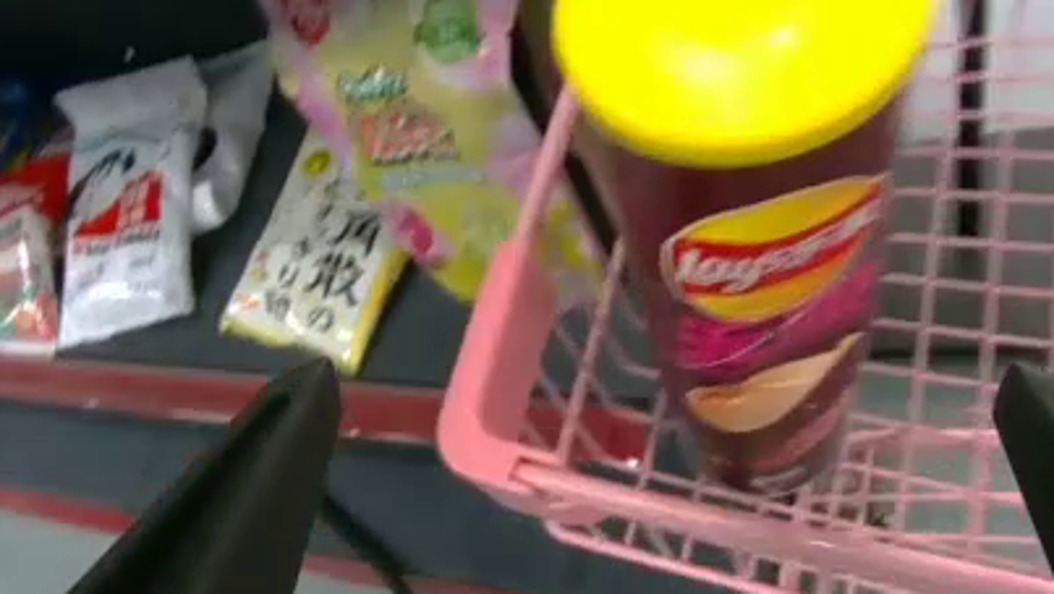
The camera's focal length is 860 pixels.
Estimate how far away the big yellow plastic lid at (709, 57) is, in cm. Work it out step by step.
Physical span ≈ 6.4 cm
Edges: (558, 57), (914, 57)
Apparent span = 914 - 558 = 356 px
Depth = focal length × physical span / apparent span = 860 × 6.4 / 356 = 15.5 cm
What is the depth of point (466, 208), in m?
0.461
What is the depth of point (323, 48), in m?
0.435
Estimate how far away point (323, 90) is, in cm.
44.7
